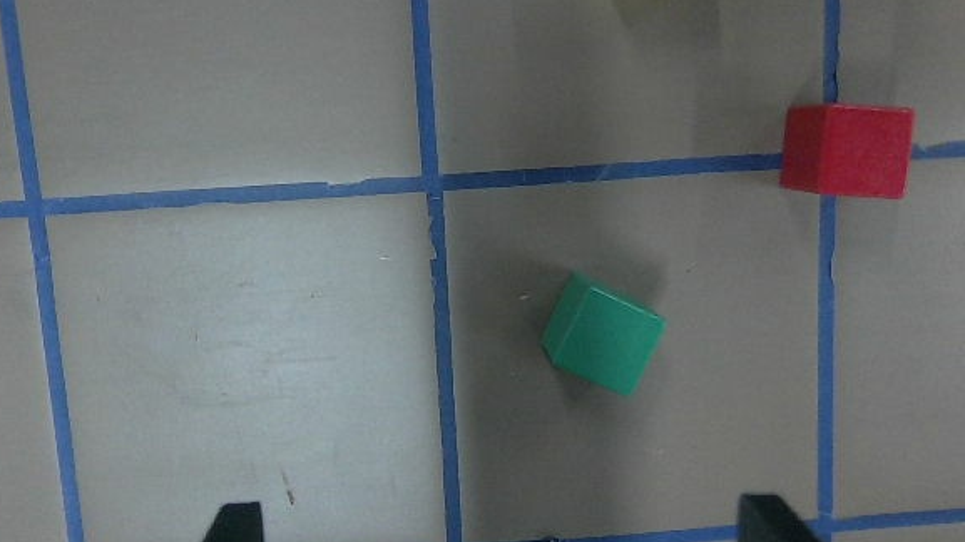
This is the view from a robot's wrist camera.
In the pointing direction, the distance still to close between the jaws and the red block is 267 millimeters.
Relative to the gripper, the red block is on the right.
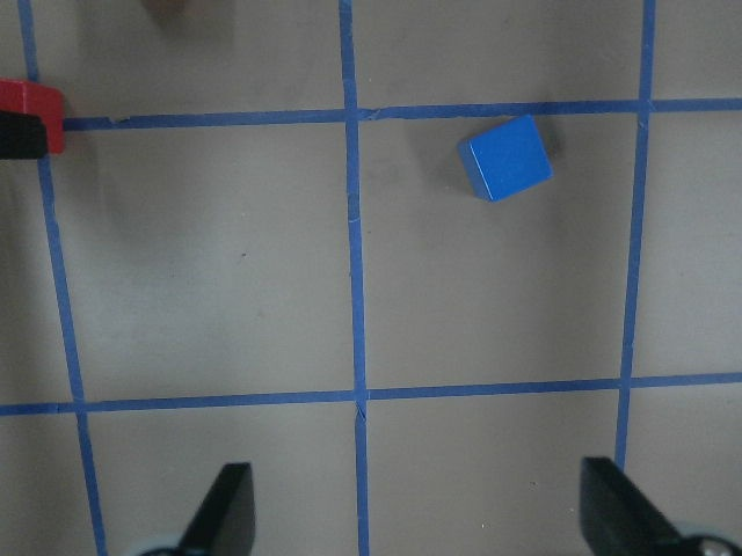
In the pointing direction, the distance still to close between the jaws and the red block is 228 millimeters.
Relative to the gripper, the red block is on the left.
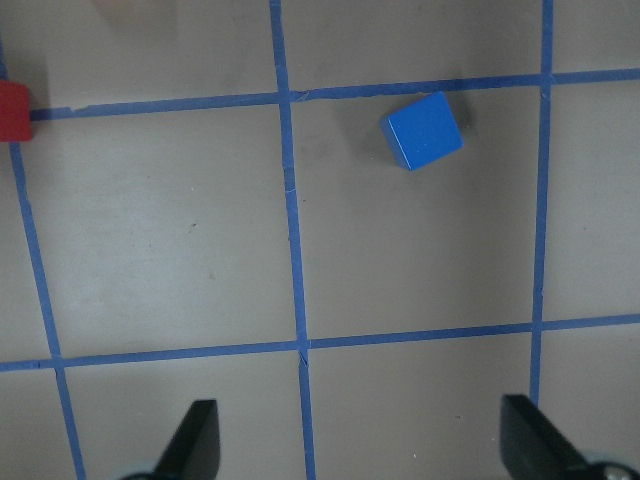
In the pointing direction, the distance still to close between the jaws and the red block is 245 millimeters.
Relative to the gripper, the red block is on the left.
